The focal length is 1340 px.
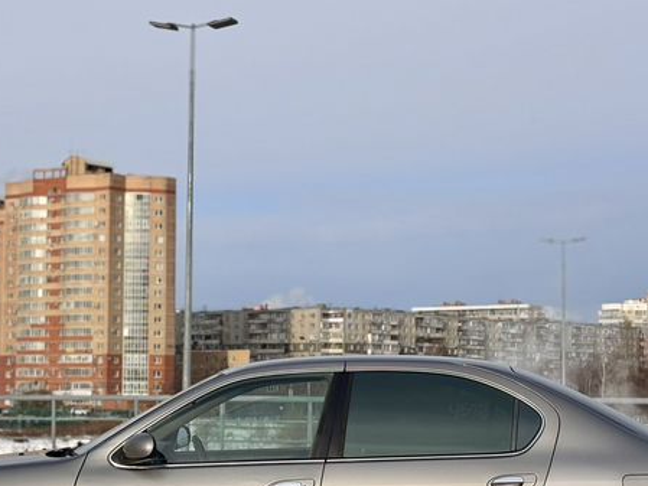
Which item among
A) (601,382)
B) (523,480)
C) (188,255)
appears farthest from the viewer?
(601,382)

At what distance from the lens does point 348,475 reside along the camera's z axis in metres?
6.28

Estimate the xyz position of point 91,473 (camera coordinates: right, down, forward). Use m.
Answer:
(-1.12, 1.11, 6.41)

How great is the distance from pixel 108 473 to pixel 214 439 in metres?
0.54

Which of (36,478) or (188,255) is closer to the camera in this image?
(36,478)

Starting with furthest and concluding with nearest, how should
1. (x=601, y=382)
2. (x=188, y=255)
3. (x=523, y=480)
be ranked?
(x=601, y=382), (x=188, y=255), (x=523, y=480)

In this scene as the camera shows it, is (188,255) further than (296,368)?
Yes

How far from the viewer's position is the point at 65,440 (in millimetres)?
24385

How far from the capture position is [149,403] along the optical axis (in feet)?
80.8

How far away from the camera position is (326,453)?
6.38m

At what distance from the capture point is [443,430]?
6423 millimetres

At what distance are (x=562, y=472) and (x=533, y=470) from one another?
0.13 metres

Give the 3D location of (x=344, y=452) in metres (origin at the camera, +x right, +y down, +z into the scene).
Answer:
(0.10, 1.00, 6.38)

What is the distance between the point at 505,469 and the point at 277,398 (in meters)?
1.22

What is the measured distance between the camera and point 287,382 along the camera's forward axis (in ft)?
21.9

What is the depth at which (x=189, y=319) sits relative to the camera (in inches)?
1128

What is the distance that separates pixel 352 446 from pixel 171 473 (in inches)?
34.8

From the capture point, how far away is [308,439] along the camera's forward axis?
646cm

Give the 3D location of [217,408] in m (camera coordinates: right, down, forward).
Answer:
(-0.53, 0.82, 6.61)

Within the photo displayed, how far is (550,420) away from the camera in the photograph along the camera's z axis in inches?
253

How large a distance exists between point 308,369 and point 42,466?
54.6 inches

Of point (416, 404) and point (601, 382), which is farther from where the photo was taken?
point (601, 382)

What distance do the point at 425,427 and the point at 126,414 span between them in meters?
21.0
